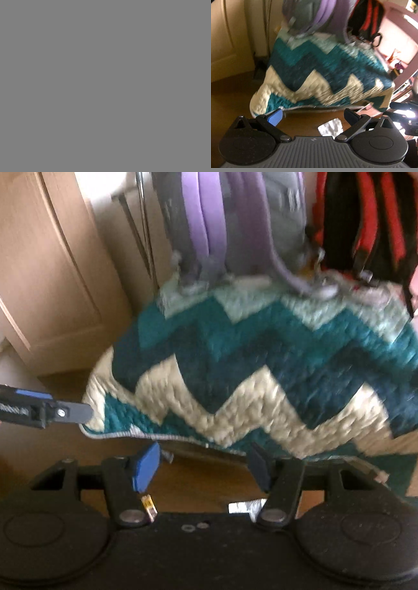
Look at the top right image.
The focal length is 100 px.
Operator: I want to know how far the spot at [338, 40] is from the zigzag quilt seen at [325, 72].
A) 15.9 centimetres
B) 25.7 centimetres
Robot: B) 25.7 centimetres
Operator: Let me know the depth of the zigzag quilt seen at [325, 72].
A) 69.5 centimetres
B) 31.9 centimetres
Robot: B) 31.9 centimetres
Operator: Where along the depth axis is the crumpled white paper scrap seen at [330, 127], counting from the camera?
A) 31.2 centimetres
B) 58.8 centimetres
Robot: B) 58.8 centimetres
